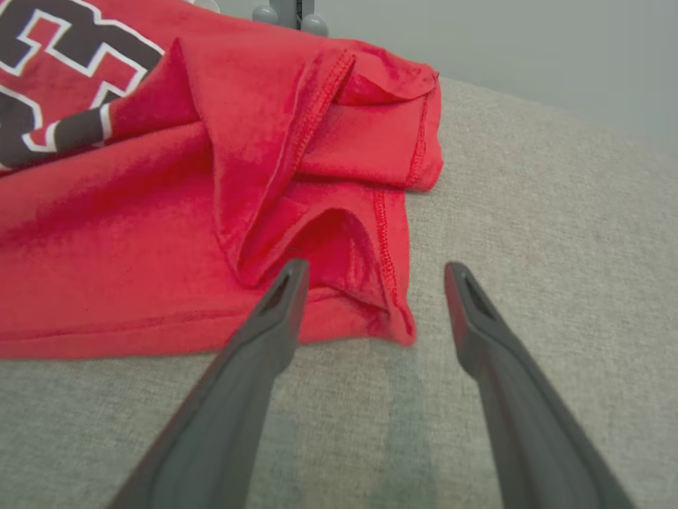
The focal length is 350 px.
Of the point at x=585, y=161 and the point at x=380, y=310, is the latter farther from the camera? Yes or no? No.
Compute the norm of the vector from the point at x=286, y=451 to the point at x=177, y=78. Around 147 mm.
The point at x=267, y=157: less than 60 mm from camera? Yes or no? No.
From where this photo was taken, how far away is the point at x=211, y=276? The depth is 136 mm.
